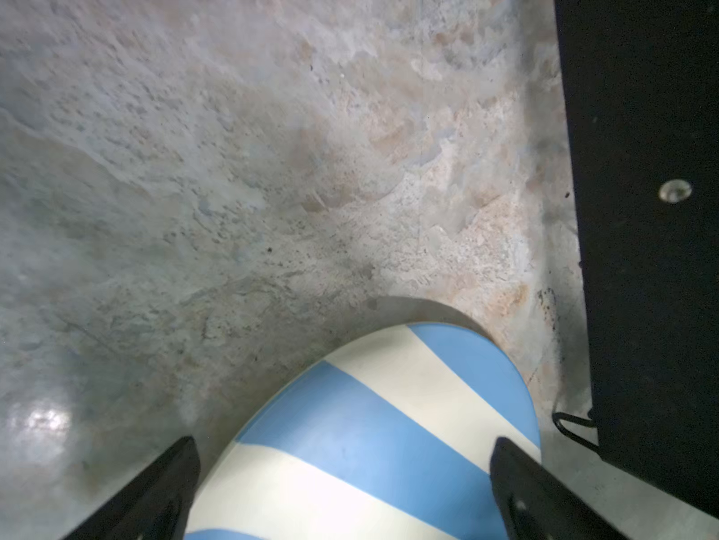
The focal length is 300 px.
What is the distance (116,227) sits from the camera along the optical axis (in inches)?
3.32

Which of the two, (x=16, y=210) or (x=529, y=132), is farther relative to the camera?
(x=529, y=132)

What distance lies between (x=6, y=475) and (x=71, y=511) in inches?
0.77

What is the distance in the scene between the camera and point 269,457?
10.3 cm

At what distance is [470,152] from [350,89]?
67mm

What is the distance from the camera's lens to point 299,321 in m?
0.11

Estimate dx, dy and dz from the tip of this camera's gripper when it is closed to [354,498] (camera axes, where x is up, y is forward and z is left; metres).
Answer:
(-0.034, 0.029, -0.003)

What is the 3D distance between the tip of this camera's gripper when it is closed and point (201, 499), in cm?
4.8

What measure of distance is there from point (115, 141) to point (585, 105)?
17.7cm

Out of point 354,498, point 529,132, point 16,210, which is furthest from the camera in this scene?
point 529,132

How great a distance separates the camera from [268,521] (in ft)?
0.34

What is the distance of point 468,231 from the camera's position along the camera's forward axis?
154 millimetres

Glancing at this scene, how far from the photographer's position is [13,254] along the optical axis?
0.07 m

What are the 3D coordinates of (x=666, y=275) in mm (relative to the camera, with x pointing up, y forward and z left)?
(-2, 132, -127)

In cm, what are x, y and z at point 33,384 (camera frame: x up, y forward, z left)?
(-2.9, 7.7, 8.9)

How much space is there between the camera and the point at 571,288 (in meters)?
0.20

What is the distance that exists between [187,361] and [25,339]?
0.04 meters

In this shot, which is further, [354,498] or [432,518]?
[432,518]

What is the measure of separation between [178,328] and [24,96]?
0.221 feet

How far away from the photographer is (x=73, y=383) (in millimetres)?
82

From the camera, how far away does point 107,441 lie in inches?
3.40

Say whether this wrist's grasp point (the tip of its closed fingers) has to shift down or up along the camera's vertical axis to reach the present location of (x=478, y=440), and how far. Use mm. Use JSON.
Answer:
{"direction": "down", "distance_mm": 28}

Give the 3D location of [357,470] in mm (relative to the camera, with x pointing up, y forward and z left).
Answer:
(-76, 121, 1)

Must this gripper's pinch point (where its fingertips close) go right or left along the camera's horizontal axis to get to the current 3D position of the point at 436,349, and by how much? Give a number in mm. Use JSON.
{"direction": "right", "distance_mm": 39}

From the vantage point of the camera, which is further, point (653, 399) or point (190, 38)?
point (653, 399)

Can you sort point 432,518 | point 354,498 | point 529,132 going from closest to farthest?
point 354,498, point 432,518, point 529,132

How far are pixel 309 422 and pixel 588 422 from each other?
0.572 ft
